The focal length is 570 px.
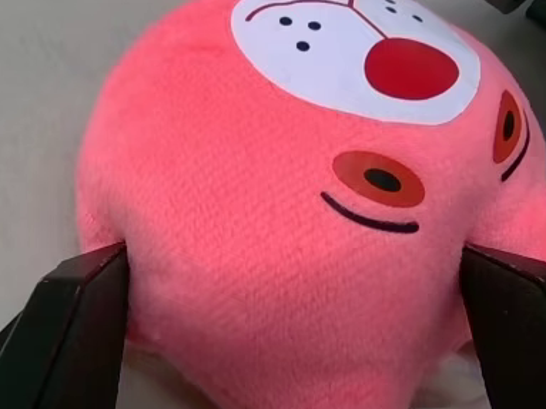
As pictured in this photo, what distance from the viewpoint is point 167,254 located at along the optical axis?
84mm

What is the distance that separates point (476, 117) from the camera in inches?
3.93

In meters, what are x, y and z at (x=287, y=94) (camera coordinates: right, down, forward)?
(0.002, -0.018, 0.092)

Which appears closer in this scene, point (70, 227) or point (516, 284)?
point (516, 284)

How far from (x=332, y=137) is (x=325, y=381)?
0.037 metres

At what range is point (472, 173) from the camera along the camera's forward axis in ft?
0.317

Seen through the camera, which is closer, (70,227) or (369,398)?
(369,398)

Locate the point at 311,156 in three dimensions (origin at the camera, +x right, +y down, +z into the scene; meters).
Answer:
(0.006, -0.007, 0.087)

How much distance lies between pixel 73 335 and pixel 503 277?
6.2 centimetres

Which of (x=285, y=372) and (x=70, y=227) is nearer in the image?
(x=285, y=372)

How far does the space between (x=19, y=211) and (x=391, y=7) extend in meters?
0.085

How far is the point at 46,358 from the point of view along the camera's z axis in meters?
0.062

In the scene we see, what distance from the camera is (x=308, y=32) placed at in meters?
0.101

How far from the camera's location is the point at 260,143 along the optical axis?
8.7 centimetres

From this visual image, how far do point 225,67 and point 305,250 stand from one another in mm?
35

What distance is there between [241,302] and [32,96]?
84 millimetres

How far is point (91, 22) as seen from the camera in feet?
0.493

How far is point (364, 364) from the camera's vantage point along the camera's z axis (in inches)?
3.32

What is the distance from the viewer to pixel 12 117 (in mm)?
127

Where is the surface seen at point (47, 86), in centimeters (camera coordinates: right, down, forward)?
(-5.5, -2.9, 13.5)

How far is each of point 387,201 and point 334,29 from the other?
36mm
